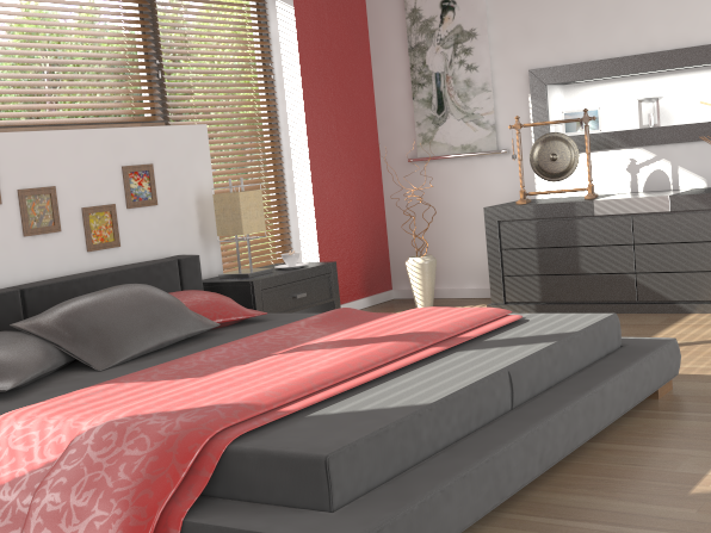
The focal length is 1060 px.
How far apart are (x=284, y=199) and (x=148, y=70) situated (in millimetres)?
1302

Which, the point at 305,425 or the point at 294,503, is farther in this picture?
the point at 305,425

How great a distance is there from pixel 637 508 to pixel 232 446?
1.05 meters

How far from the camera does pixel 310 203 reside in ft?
20.9

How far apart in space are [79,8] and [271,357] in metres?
2.61

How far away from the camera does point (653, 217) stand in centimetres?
549

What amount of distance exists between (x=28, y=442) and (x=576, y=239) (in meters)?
3.67

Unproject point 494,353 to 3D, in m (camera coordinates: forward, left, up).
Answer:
(3.28, -0.43, -0.27)

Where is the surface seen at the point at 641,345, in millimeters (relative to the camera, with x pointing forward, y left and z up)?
(3802, -1021, -282)

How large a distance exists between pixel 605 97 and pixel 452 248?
132 centimetres

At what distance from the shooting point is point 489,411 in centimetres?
294

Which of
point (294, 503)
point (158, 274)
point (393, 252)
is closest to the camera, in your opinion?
point (294, 503)

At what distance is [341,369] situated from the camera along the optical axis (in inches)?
119

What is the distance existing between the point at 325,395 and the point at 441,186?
4099mm

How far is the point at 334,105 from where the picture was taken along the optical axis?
259 inches

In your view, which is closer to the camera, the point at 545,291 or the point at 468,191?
the point at 545,291

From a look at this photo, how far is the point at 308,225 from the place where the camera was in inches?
252

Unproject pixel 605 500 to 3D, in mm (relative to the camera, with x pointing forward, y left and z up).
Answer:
(2767, -653, -611)

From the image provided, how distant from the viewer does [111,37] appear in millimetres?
5356

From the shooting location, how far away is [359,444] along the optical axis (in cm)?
241

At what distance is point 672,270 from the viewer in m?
5.47

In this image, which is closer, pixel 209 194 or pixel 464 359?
pixel 464 359

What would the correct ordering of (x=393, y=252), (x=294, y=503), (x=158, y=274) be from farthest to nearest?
(x=393, y=252)
(x=158, y=274)
(x=294, y=503)
